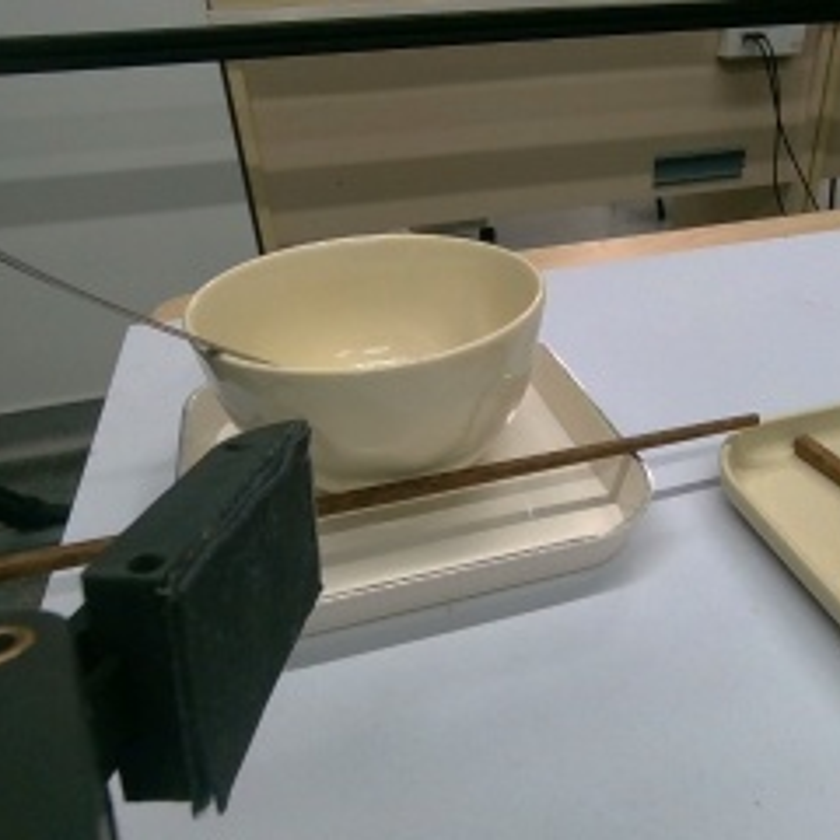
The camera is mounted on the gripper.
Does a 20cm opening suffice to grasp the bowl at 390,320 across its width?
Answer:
yes
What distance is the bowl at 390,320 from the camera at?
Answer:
The bowl at 390,320 sits 31.5cm from the camera.
